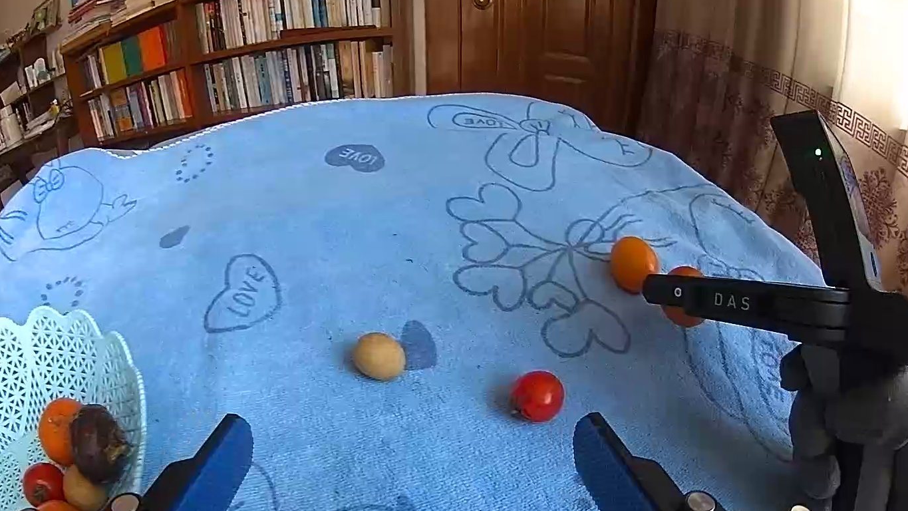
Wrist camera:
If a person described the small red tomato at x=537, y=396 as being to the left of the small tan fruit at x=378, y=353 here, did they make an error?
yes

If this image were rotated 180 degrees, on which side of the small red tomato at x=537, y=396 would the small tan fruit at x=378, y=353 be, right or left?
right

